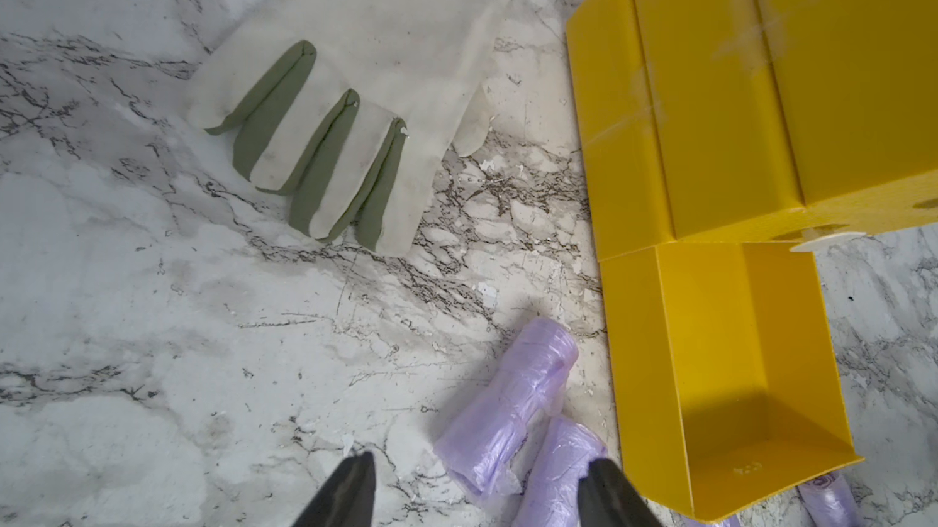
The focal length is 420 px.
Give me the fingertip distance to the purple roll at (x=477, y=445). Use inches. 6.0
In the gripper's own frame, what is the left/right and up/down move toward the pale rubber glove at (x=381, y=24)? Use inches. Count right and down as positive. [-2.5, -3.1]
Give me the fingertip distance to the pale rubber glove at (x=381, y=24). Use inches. 11.1
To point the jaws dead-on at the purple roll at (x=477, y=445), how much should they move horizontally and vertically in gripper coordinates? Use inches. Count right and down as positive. [0.1, 4.6]
